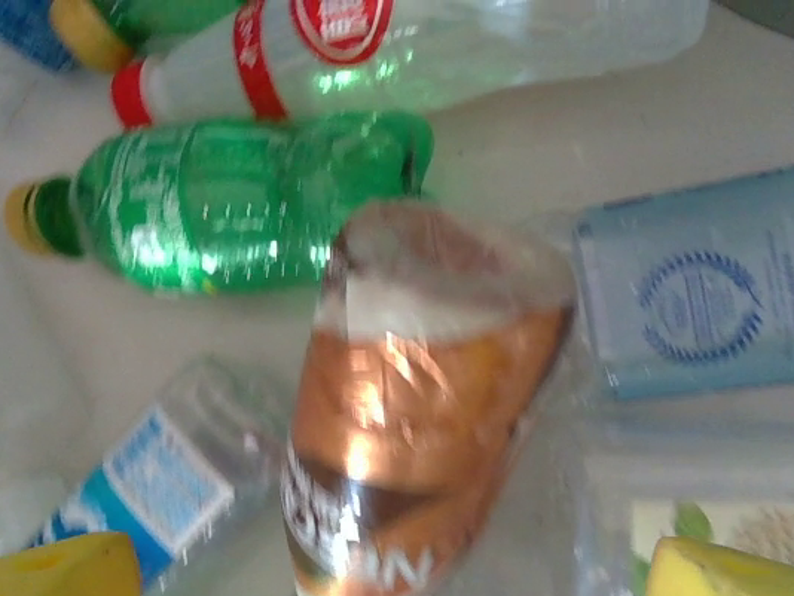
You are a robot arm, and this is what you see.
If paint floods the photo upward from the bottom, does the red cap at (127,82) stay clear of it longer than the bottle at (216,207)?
yes
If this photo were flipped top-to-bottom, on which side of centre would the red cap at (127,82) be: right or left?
left
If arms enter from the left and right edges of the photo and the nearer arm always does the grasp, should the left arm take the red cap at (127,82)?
yes
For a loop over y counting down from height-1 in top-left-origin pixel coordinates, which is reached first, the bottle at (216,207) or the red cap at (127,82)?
the bottle
